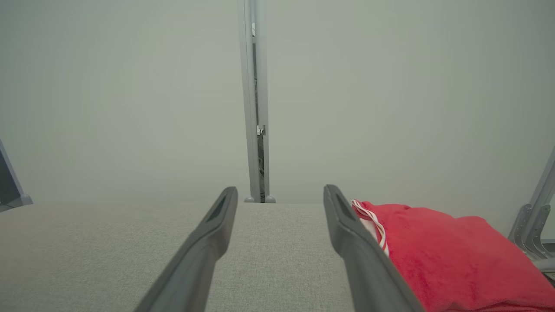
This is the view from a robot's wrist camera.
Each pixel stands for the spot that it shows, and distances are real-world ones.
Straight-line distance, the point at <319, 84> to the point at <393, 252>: 528 millimetres.
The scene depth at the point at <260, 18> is 592 millimetres.
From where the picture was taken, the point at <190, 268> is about 67 millimetres away.
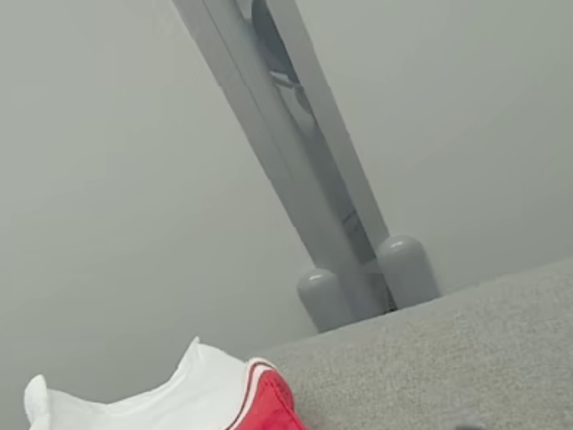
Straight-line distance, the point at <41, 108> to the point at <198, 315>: 209 millimetres.
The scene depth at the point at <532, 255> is 604 millimetres.
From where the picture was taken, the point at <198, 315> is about 647 millimetres away.
